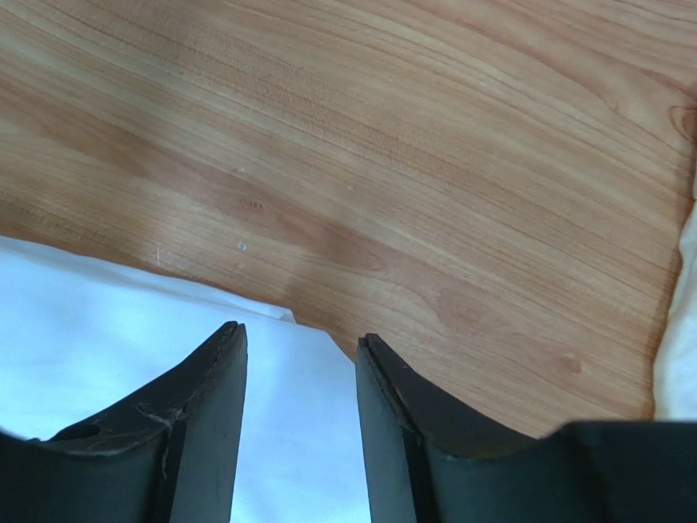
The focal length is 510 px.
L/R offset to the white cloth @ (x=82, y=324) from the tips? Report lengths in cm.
left 8.3 cm

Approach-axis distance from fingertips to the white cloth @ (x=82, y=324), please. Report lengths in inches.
approximately 1.1 in

